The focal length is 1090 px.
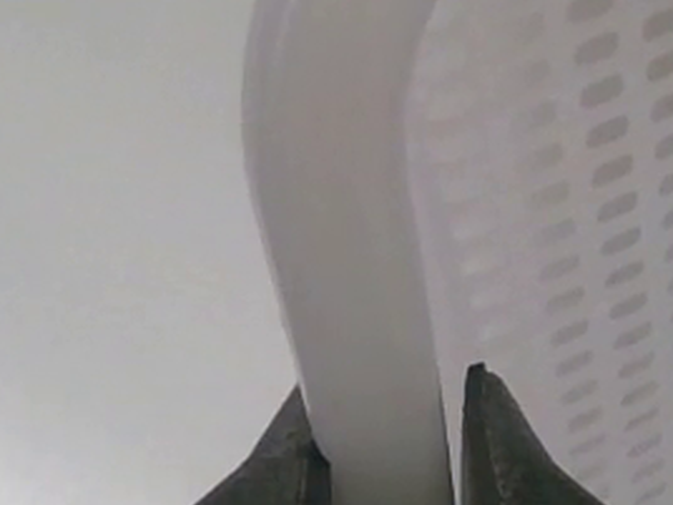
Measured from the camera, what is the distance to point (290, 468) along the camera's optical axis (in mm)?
105

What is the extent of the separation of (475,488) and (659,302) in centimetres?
14.5

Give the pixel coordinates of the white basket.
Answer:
[347, 167]

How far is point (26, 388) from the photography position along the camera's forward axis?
1.029ft

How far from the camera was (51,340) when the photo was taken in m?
0.314

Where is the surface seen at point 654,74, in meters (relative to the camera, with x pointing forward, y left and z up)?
(0.215, -0.064, 0.036)

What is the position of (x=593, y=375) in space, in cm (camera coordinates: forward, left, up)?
(23.5, -5.7, -2.7)

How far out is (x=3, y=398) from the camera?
31.3cm

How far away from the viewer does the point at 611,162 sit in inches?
8.65

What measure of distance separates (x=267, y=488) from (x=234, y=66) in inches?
9.05

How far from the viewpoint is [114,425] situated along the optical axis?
31.7cm

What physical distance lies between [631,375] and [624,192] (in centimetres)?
4.3

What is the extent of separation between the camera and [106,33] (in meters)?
0.311

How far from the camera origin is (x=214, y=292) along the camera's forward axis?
0.319 m

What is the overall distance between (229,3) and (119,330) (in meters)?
0.099
